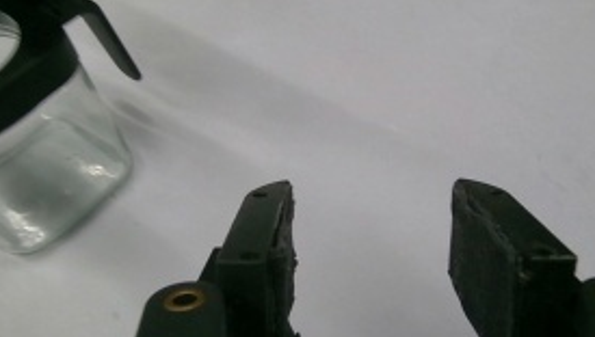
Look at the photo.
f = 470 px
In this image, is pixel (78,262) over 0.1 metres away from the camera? Yes
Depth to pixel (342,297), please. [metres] Roughly 0.198 metres
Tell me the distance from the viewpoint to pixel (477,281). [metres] Roughly 0.085 metres
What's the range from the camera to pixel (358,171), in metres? Roughly 0.237 metres
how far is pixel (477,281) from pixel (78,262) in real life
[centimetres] Roughly 18.7 centimetres
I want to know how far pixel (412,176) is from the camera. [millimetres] Roughly 233 millimetres
